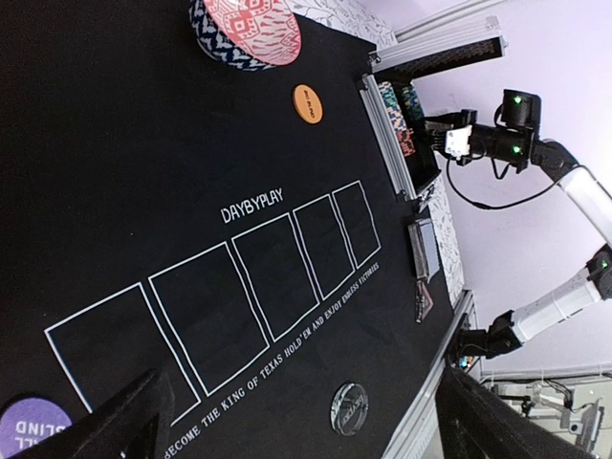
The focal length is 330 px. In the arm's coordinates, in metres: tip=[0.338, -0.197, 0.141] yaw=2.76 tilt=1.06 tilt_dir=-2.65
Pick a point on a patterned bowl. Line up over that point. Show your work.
Patterned bowl: pixel (245, 33)
Spot straight below the gripper: (143, 347)
Error right in the image ≈ 0.046 m
Error up in the image ≈ 0.287 m
Image right, in the arm's axes = (cos(yaw), sin(yaw)) = (cos(2.76), sin(2.76)) = (-0.928, 0.372)
Image up, in the arm's axes = (-sin(yaw), cos(yaw)) = (-0.372, -0.928)
Move = error right × image right + error up × image up = 0.046 × (-0.928, 0.372) + 0.287 × (-0.372, -0.928) = (-0.149, -0.249) m
Goal = tip + move = (0.338, -0.197) + (-0.149, -0.249) = (0.189, -0.446) m
Distance to move = √((-0.149)² + (-0.249)²) = 0.290 m
Lined up before moving (within 0.02 m)? 0.290 ≥ 0.02, so no
